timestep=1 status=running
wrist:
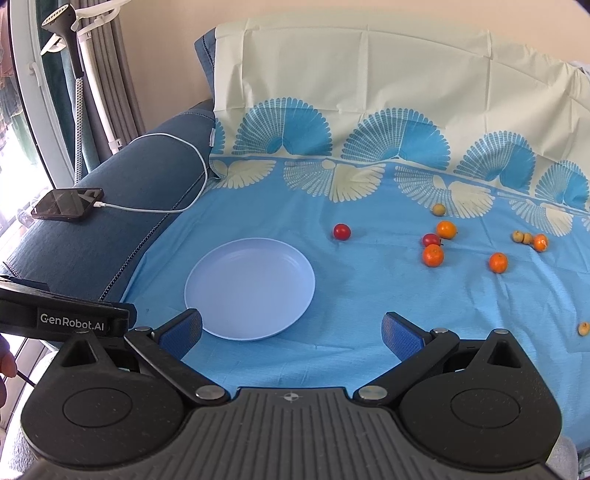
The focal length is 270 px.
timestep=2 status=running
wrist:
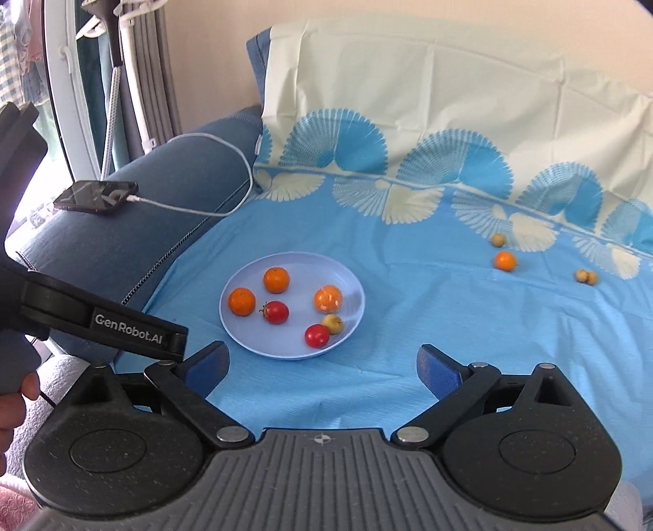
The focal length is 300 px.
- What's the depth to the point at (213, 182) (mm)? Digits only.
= 548
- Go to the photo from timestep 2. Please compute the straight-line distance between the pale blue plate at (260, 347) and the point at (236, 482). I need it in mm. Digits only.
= 332
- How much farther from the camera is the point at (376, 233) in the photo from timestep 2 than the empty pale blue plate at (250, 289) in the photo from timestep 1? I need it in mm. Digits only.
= 134
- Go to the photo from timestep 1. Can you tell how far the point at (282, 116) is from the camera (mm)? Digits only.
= 633
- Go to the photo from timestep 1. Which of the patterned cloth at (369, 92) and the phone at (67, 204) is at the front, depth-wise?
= phone
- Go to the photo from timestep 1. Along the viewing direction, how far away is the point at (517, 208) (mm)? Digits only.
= 509
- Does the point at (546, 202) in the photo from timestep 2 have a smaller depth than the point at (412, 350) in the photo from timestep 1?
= no
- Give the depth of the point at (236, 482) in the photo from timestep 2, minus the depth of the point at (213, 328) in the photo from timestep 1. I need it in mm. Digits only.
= -316
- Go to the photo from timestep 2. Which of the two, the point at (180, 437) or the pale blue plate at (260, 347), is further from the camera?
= pale blue plate at (260, 347)
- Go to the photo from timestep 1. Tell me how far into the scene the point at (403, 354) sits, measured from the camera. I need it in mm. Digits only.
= 104
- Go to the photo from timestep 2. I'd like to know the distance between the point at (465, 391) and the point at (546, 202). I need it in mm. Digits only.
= 683
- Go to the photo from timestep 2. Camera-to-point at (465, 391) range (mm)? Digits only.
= 74
